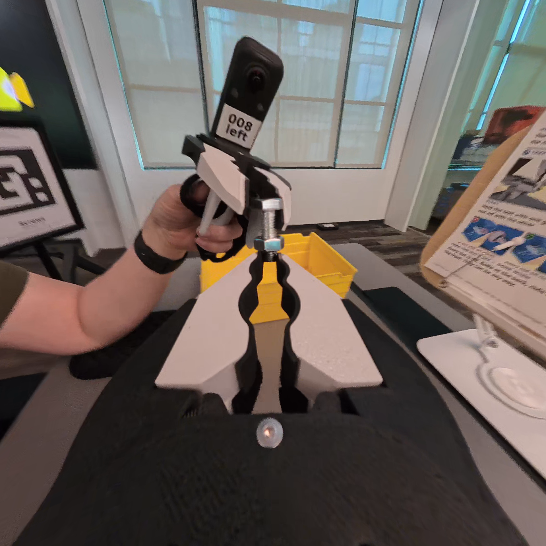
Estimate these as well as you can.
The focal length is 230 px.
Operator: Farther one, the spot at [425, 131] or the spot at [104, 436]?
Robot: Probably the spot at [425, 131].
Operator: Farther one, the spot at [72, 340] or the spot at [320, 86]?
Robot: Probably the spot at [320, 86].
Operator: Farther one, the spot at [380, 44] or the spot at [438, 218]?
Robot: Probably the spot at [438, 218].
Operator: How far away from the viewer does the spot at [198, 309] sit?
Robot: Maybe 0.09 m.
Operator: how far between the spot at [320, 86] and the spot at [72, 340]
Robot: ~3.15 m
